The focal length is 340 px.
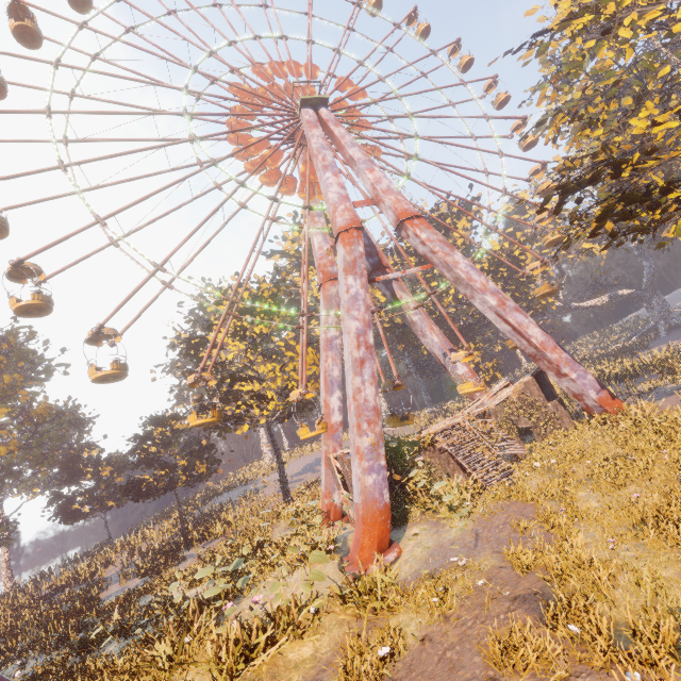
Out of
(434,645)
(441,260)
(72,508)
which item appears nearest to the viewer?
(434,645)

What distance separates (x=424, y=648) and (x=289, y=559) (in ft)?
29.9

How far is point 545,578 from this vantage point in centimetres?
788

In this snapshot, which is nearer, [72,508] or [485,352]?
[72,508]

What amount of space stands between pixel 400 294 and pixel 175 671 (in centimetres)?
2306

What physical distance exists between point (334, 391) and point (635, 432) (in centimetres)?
1556

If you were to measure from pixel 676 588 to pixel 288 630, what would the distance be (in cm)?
895

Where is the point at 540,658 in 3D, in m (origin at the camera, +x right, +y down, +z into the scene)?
(3.51, 5.59, 5.99)

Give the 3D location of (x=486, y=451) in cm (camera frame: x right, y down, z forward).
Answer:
(724, 551, 1686)

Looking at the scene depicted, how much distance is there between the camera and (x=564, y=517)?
10625 millimetres

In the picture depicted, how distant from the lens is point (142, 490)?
29.9 meters

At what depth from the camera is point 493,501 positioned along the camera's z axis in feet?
43.3

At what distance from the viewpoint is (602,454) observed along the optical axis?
1483 cm

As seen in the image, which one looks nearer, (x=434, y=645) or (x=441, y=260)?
(x=434, y=645)

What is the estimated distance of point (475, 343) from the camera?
4203 cm

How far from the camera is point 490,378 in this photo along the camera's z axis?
40406 millimetres

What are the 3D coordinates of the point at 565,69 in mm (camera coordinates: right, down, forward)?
(9470, -11395, 14328)

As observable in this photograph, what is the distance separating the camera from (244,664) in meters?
8.23

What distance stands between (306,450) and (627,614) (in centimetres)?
6139

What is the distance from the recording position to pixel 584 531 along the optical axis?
10156mm

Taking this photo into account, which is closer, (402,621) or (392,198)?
(402,621)

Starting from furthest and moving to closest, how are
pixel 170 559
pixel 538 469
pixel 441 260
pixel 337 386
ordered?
pixel 170 559, pixel 337 386, pixel 441 260, pixel 538 469

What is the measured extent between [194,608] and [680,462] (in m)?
18.8
